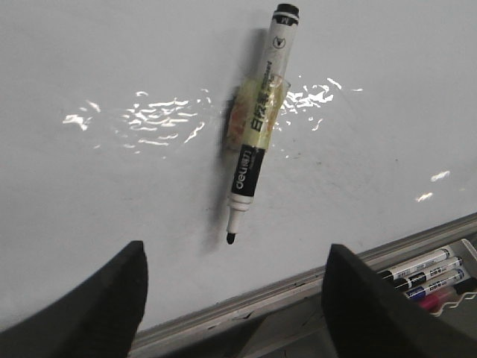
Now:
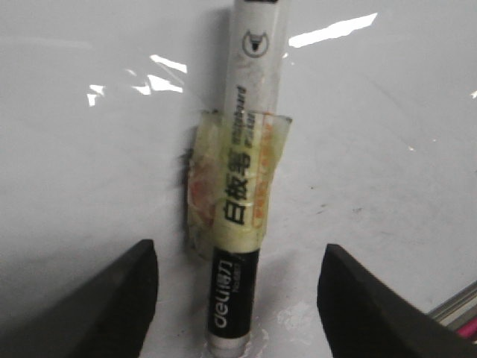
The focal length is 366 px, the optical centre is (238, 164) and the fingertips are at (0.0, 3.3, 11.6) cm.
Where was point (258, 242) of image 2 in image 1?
[266, 145]
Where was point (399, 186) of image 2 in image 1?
[346, 155]
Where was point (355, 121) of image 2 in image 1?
[323, 107]
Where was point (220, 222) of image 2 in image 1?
[248, 130]
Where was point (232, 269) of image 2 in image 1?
[250, 155]
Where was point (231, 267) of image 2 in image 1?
[250, 154]
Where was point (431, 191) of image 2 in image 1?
[366, 165]
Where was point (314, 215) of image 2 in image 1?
[293, 159]
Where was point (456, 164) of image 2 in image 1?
[382, 151]
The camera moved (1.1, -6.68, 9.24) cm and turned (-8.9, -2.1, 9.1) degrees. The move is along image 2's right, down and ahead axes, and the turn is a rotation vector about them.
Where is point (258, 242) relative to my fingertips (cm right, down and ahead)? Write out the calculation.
Same point in image 1: (266, 145)
Lens distortion: small
Corrected for the turn = (266, 145) rotated by (8.9, 2.1, -9.1) degrees = (272, 82)
Parallax in y = 82 − 242 = -160 px
Pixels from centre = 82 − 164 = -82 px
Depth = (focal length × move down − pixels from centre × move ahead) ÷ parallax = (366 × (-6.68) − (-82) × 9.24) ÷ (-160) = (-2444.88 − (-757.68)) ÷ (-160) = -1687.2 ÷ (-160) = 10.5 cm
Right of the camera = (x − centre x) × depth ÷ focal length = (258 − 238) × 10.5 ÷ 366 = 0.6 cm
Down from the camera = (y − centre y) × depth ÷ focal length = (242 − 164) × 10.5 ÷ 366 = 2.2 cm
Offset = (right, down, depth) − fingertips = (0.6, 2.2, 10.5) − (0.0, 3.3, 11.6) = (0.6, -1.1, -1.1) cm
If I closed now, would that point be between the fingertips? maybe
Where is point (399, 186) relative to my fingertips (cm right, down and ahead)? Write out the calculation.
Same point in image 1: (346, 155)
Lens distortion: small
Corrected for the turn = (346, 155) rotated by (8.9, 2.1, -9.1) degrees = (356, 78)
Parallax in y = 78 − 186 = -108 px
Pixels from centre = 78 − 164 = -86 px
Depth = (focal length × move down − pixels from centre × move ahead) ÷ parallax = (366 × (-6.68) − (-86) × 9.24) ÷ (-108) = (-2444.88 − (-794.64)) ÷ (-108) = -1650.24 ÷ (-108) = 15.3 cm
Right of the camera = (x − centre x) × depth ÷ focal length = (399 − 238) × 15.3 ÷ 366 = 6.7 cm
Down from the camera = (y − centre y) × depth ÷ focal length = (186 − 164) × 15.3 ÷ 366 = 0.9 cm
Offset = (right, down, depth) − fingertips = (6.7, 0.9, 15.3) − (0.0, 3.3, 11.6) = (6.7, -2.4, 3.7) cm
If I closed now, would that point be between the fingertips? no
